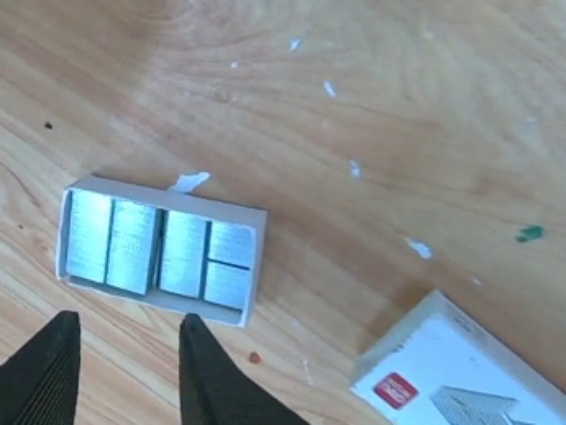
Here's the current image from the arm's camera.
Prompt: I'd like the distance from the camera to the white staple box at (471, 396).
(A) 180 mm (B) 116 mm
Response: (A)

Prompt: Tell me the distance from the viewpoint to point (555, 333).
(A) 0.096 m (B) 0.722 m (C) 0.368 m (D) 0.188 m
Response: (D)

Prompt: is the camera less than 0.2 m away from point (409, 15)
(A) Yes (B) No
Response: (A)

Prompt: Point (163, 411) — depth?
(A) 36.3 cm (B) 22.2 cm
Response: (B)

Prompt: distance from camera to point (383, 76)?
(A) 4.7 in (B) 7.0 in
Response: (B)

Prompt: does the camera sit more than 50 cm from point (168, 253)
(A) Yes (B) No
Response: (B)

